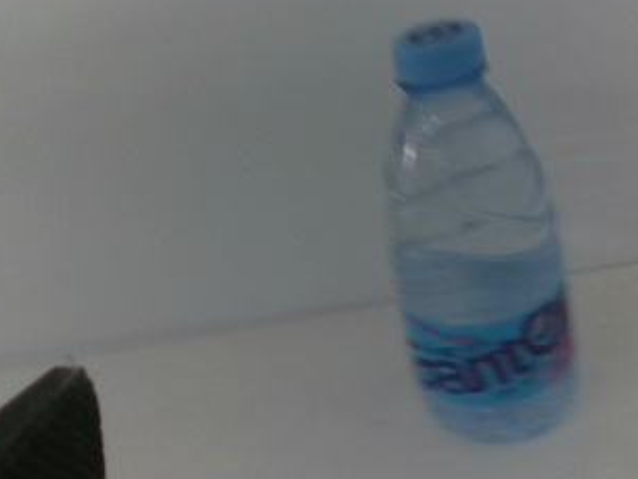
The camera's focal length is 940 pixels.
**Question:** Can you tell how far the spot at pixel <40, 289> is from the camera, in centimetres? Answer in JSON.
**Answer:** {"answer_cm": 51.7}

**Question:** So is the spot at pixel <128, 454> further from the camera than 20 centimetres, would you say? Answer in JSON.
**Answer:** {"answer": true}

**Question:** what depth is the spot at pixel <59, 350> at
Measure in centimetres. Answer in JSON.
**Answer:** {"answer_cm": 53.4}

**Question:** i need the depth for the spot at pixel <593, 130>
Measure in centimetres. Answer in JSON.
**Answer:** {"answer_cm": 44.7}

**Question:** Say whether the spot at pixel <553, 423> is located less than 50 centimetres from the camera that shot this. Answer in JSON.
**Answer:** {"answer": true}

